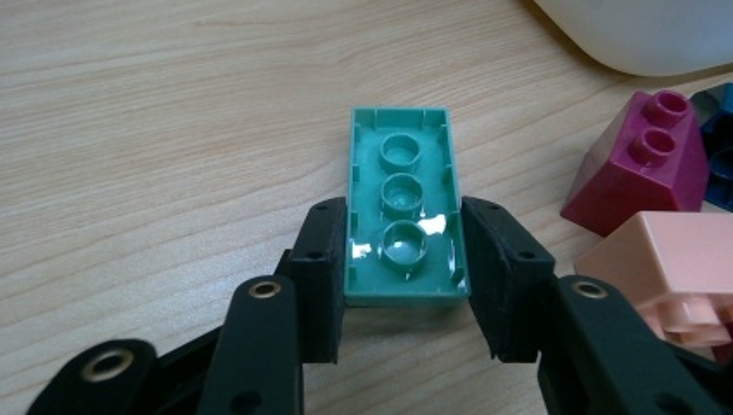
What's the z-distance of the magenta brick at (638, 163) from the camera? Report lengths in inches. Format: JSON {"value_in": 3.8}
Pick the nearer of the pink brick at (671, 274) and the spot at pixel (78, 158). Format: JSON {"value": "pink brick at (671, 274)"}
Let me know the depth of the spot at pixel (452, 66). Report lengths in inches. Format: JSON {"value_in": 6.1}
